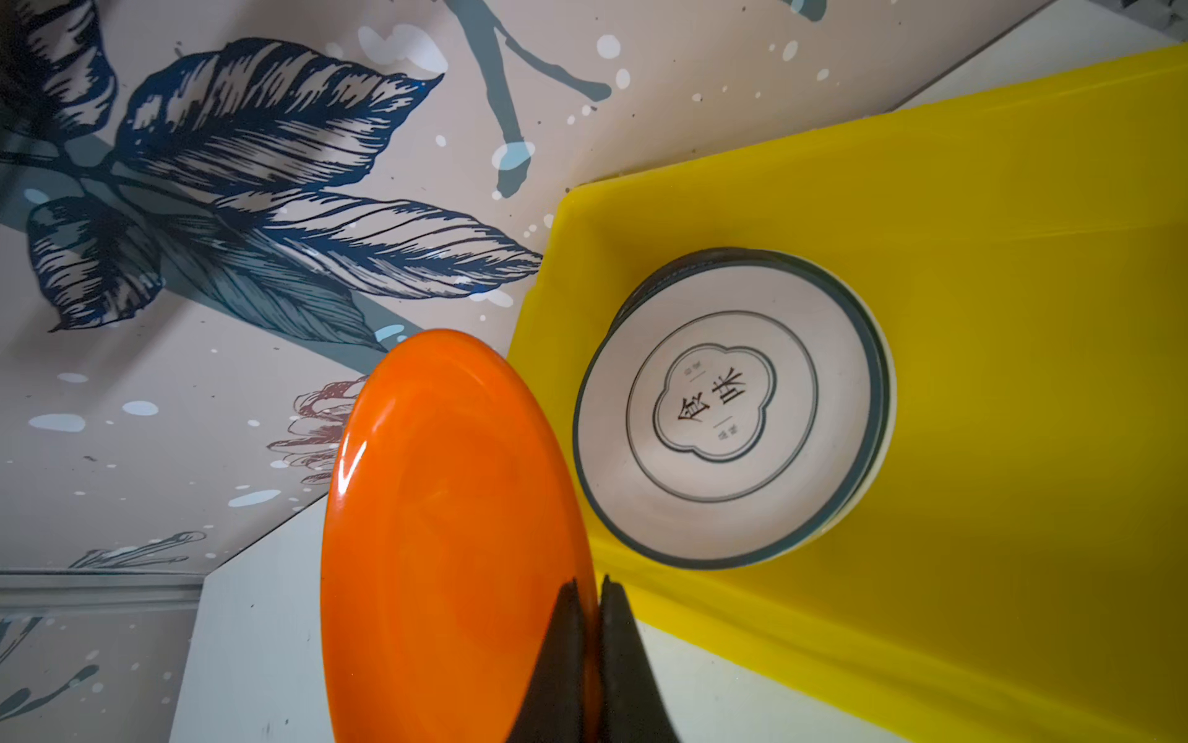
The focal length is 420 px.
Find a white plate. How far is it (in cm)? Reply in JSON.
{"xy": [736, 416], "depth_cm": 23.6}
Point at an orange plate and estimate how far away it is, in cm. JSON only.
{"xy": [455, 543], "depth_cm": 13.3}
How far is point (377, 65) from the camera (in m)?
0.235
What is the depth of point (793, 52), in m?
0.281
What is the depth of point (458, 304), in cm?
38.1
